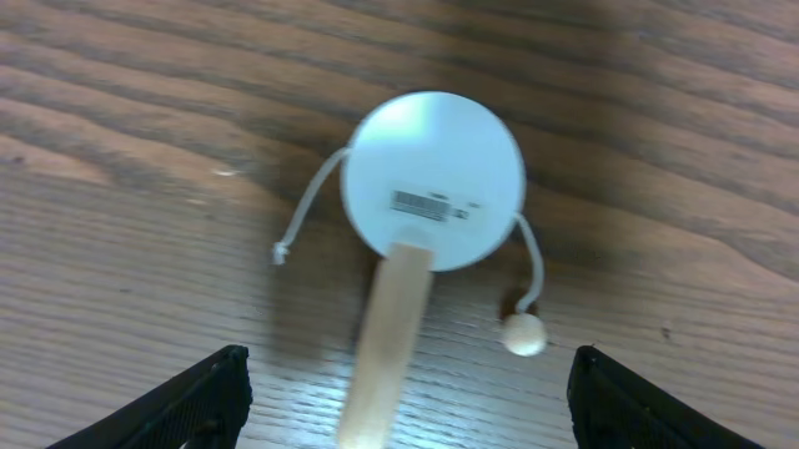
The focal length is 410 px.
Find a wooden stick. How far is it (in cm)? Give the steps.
Position in the image: (403, 280)
Edge pixels: (360, 342), (411, 356)
Apparent size = sqrt((411 - 360)^2 + (356 - 342)^2) = 53 px
True size: about 1.5 cm
Depth = focal length * true size / apparent size = 410 * 1.5 / 53 = 11.6 cm
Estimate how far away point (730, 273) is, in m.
0.122
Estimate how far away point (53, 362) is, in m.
0.131
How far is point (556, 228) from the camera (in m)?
0.123
